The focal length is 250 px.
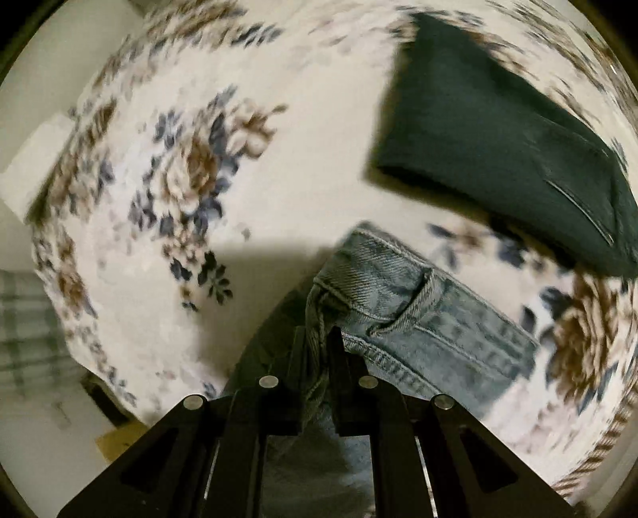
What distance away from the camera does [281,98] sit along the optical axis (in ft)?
0.750

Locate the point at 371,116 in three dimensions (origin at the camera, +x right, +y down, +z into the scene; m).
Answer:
(0.056, -0.153, 0.206)

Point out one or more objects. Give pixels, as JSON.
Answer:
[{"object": "folded dark green garment", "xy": [499, 152]}]

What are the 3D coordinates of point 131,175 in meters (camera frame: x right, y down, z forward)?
(-0.278, -0.143, 0.273)

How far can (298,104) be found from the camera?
223 millimetres

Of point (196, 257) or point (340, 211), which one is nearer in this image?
point (340, 211)

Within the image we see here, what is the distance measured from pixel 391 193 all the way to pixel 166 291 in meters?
0.262

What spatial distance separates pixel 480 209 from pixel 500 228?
0.027 meters

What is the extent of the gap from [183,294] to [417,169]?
0.847ft

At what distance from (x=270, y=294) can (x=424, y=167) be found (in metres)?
0.168

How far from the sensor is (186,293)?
0.242m

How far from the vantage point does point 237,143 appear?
0.235 meters

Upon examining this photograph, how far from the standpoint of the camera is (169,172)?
0.254 meters

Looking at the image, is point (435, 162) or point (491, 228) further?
point (491, 228)

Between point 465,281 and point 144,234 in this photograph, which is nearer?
point 465,281

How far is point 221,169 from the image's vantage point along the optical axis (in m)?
0.237

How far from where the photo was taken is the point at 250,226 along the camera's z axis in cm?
22.6

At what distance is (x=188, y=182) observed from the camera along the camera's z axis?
24.6 centimetres
